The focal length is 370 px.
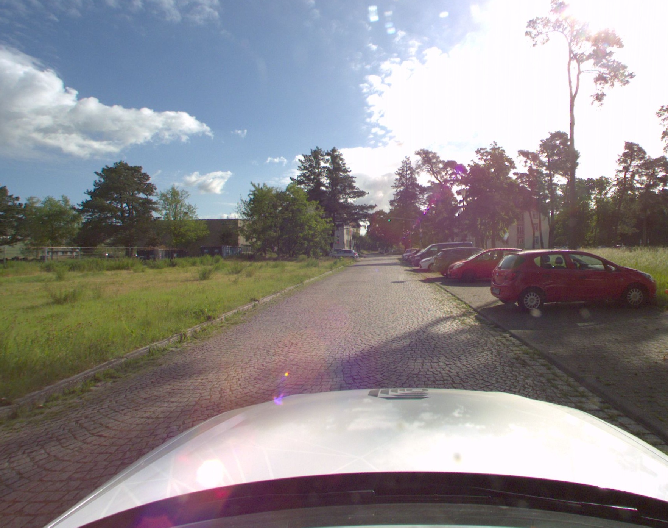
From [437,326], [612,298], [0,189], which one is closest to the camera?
[437,326]

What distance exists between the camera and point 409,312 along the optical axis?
27.6 feet

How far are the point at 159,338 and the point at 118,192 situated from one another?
81672 millimetres

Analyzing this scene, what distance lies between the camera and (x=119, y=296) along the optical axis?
13.6 meters

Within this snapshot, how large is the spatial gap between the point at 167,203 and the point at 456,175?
180 feet

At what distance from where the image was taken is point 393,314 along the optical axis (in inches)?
319

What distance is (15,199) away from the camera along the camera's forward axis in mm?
88350

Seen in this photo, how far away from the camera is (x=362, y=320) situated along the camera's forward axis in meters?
7.58

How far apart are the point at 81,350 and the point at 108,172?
81.8 metres

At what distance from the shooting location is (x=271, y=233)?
48.7 metres

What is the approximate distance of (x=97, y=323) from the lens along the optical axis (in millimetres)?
7680

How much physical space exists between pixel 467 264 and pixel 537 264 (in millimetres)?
7651

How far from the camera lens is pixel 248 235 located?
49.0m

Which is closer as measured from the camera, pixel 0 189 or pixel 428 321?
pixel 428 321

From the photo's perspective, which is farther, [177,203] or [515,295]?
[177,203]

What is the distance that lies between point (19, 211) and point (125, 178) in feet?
89.1

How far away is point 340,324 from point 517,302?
4253 millimetres

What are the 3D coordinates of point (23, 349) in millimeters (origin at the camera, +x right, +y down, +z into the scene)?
(-4115, 1125, 5828)

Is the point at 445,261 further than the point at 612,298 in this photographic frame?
Yes

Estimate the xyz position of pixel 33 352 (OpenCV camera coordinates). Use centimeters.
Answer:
(-384, 113, 559)

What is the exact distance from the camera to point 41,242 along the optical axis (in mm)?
80687

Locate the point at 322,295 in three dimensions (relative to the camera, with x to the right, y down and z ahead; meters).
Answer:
(-0.25, 1.02, 12.29)

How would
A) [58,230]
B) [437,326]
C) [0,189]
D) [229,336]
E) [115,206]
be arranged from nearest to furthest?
[437,326]
[229,336]
[115,206]
[58,230]
[0,189]
